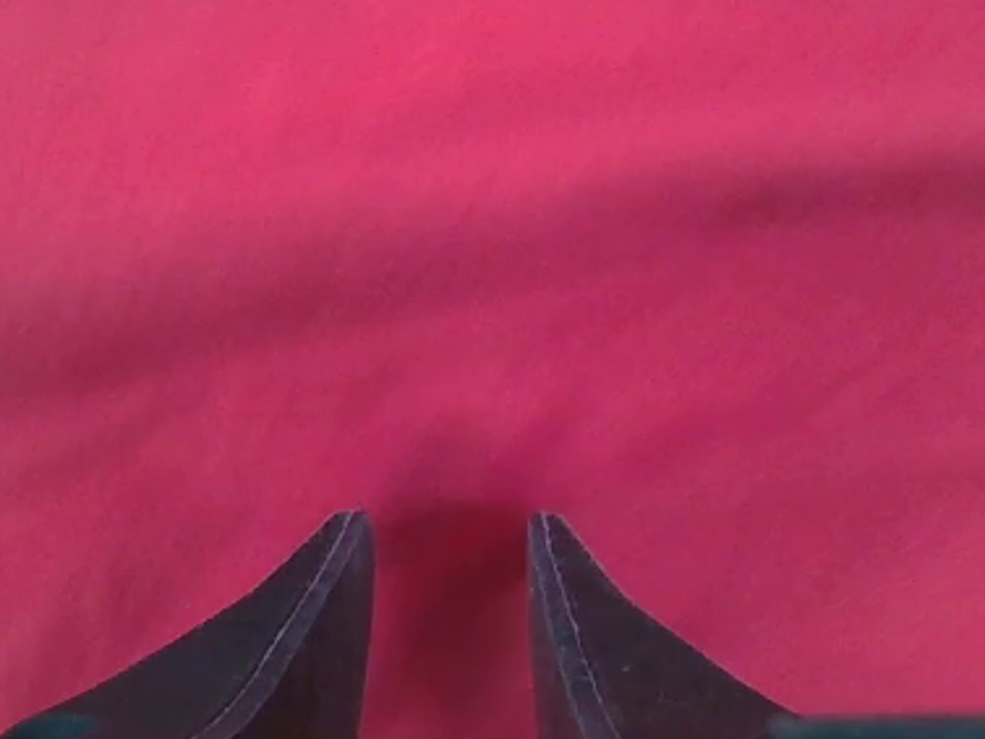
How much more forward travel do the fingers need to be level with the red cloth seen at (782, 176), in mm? Roughly 38 millimeters
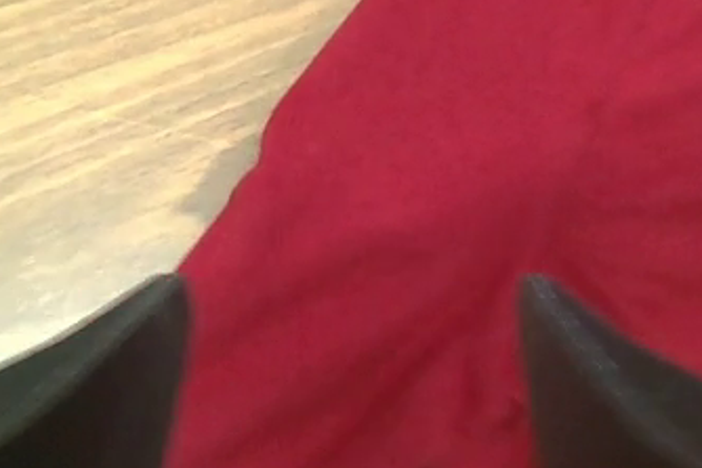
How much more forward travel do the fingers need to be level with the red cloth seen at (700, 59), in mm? Roughly 114 millimeters
